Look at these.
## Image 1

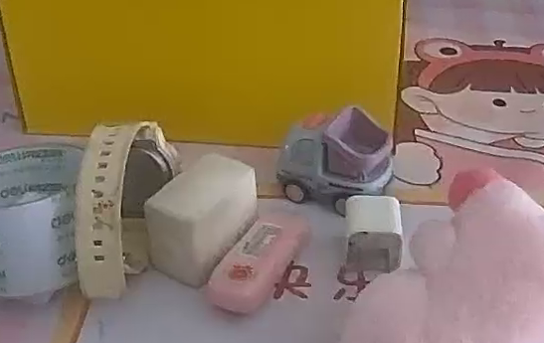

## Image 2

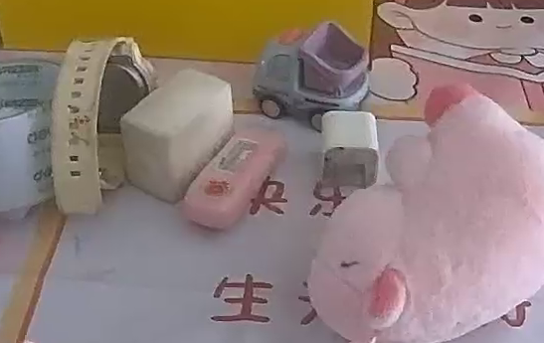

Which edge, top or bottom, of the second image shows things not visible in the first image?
bottom
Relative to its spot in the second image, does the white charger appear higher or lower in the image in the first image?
lower
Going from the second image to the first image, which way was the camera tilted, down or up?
up
